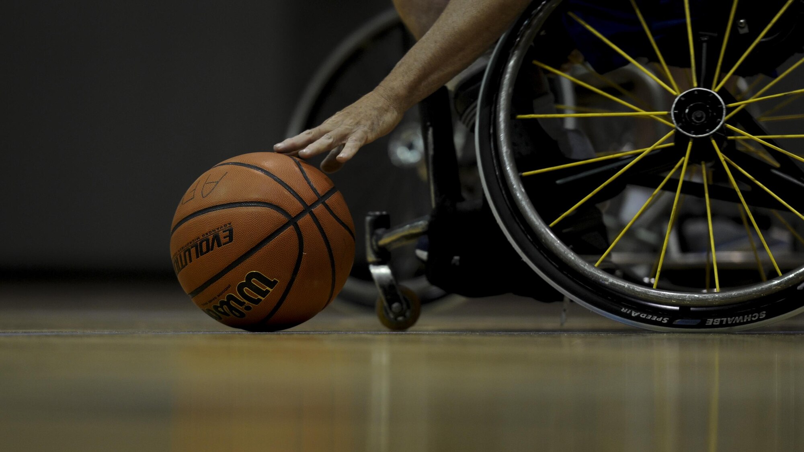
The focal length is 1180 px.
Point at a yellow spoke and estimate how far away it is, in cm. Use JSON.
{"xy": [594, 159], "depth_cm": 154.7}
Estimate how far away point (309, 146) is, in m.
1.562
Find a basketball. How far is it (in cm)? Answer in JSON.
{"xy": [262, 242], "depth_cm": 152.5}
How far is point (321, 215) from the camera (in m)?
1.566
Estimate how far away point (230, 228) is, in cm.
152.8
